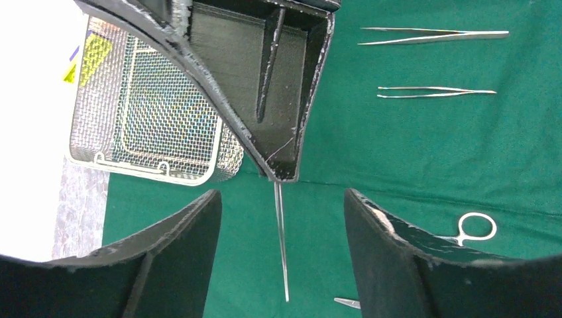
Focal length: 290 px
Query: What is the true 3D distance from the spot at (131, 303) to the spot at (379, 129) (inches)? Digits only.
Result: 11
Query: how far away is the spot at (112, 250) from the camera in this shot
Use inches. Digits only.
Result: 3
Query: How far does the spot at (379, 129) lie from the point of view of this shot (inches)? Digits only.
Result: 11
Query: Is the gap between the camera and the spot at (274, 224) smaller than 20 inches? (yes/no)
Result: Yes.
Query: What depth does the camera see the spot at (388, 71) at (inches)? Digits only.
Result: 12
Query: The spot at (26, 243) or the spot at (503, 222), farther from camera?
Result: spot at (26, 243)
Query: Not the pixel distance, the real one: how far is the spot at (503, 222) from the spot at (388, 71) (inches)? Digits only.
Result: 7
